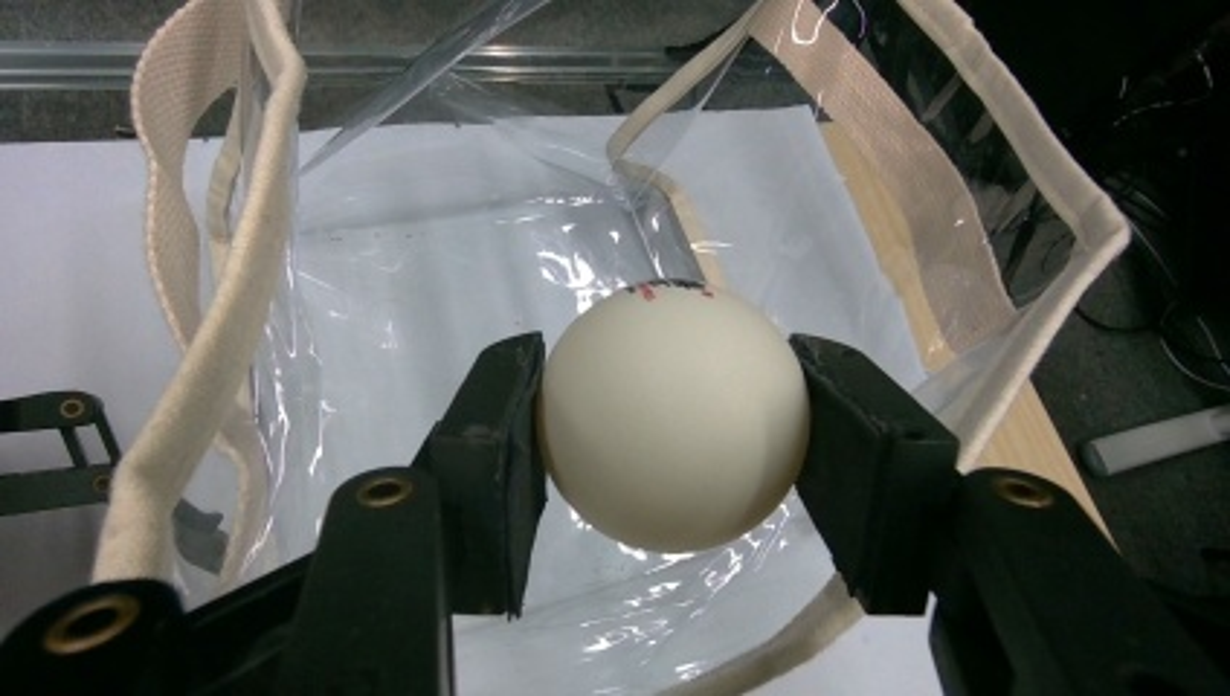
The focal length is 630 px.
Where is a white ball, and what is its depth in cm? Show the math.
Location: (671, 401)
Edge pixels: (541, 416), (807, 416)
Span in pixels = 807 - 541 = 266 px
Real span ≈ 3.6 cm
Depth = focal length * real span / span in pixels = 630 * 3.6 / 266 = 8.5 cm
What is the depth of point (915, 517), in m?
0.071
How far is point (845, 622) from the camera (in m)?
0.076
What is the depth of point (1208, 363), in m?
1.313
